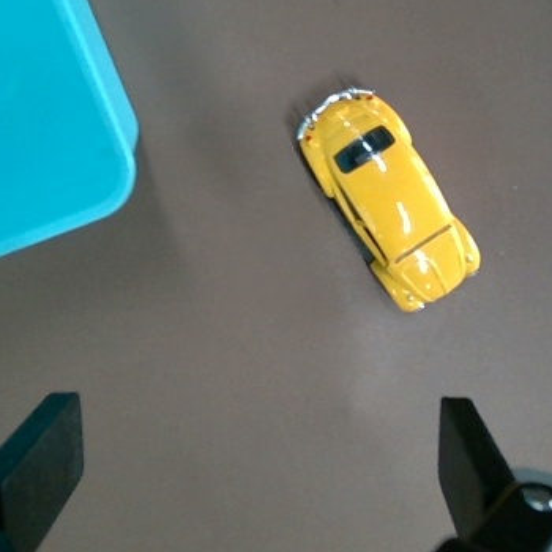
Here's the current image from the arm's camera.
To slide the bin at pixel [35, 123] away from the centre of the photo, which side of it should I push, left or right? right
In the camera image, if the gripper moves a little to the right, is it moving away from or toward the car at pixel [390, 197]? toward
